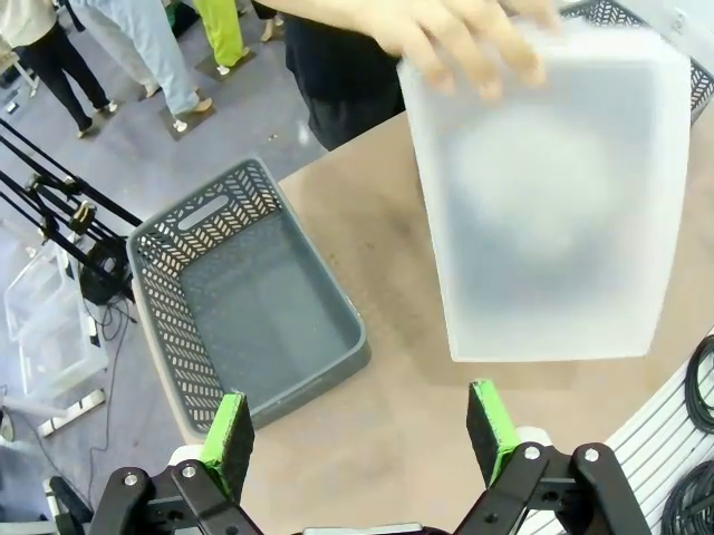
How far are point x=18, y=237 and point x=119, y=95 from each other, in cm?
roughly 124.2 centimetres
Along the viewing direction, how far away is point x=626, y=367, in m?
Close to 0.442 metres.
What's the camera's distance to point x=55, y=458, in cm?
Maybe 140.8 centimetres.
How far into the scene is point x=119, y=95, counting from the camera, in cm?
Roughly 237.8 centimetres from the viewpoint.
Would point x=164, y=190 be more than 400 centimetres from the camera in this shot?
No
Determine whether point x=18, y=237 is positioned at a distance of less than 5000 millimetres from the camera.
Yes
